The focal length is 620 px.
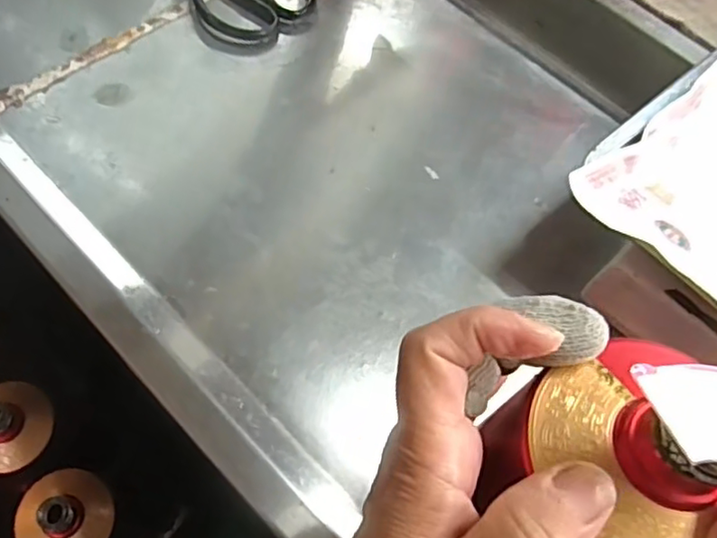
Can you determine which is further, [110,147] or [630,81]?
[630,81]

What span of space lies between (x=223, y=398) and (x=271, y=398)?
1.18 inches

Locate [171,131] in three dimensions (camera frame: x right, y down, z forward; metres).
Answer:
(-0.150, -0.109, 0.486)

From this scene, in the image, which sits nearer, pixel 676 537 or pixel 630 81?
pixel 676 537

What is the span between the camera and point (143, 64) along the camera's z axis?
49.9 cm

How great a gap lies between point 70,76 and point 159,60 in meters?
0.07

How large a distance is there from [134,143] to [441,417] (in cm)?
36.8

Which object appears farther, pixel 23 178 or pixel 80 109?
pixel 80 109

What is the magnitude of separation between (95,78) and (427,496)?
1.424 feet

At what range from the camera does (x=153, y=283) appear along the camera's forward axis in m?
0.39

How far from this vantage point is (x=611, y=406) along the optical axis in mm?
202

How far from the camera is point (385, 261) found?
43.8 cm

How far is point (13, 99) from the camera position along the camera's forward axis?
0.45m

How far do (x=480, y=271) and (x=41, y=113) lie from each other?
0.34m

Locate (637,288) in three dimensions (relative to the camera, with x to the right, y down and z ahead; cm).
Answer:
(17.0, 1.3, 40.3)

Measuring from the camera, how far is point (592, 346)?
0.20m

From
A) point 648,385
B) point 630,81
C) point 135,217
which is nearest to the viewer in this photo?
point 648,385

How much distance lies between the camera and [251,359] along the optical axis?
1.254ft

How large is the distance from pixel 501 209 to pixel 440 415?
0.31 metres

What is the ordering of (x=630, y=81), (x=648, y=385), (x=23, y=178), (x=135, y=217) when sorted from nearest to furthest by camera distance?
(x=648, y=385), (x=23, y=178), (x=135, y=217), (x=630, y=81)

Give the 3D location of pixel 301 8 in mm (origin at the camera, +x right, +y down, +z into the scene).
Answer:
(-52, -226, 553)

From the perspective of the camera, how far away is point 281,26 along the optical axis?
54.1 centimetres

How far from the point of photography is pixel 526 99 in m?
0.54
